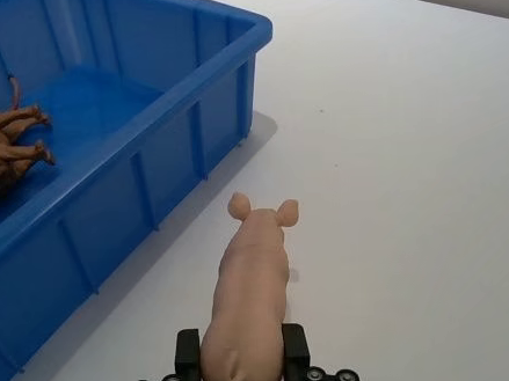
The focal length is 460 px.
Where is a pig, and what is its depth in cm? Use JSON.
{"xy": [244, 342], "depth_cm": 15.6}
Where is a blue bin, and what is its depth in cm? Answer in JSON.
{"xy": [140, 70], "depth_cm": 32.9}
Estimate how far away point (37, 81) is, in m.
0.33
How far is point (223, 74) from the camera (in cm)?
23.0
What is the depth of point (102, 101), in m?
0.33
